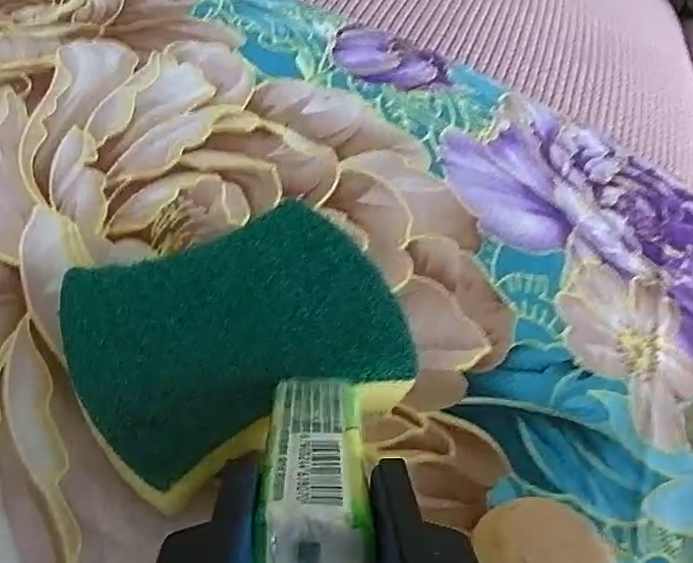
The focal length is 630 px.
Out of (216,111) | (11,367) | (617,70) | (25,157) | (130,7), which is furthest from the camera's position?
(617,70)

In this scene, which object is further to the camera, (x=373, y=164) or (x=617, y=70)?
(x=617, y=70)

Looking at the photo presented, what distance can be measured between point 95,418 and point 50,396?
0.04 meters

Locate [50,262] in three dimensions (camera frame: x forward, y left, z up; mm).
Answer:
(206, 105, 8)

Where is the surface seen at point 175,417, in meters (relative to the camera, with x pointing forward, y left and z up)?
(0.157, 0.045, -0.036)

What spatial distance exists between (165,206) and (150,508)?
0.12 meters

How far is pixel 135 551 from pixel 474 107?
276 mm

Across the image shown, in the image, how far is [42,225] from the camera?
21.4 centimetres

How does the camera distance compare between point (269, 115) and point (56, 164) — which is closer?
point (56, 164)

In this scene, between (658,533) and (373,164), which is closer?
(658,533)

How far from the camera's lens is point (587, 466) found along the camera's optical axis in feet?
0.68

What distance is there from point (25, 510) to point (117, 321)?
0.210 ft

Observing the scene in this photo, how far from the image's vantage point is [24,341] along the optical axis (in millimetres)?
188

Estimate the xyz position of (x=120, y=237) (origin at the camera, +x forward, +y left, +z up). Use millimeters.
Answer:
(221, 83, 17)

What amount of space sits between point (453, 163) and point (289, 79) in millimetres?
92

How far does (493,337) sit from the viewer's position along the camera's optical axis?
234 millimetres

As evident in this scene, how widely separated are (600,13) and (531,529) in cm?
49.0

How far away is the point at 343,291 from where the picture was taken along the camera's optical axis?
191mm

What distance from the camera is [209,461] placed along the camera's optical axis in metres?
0.15

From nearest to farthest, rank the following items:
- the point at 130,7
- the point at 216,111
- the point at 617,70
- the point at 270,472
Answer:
the point at 270,472 → the point at 216,111 → the point at 130,7 → the point at 617,70

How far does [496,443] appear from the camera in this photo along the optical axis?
0.20 meters

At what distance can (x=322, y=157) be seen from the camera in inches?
10.85

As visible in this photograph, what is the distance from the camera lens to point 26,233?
210 mm
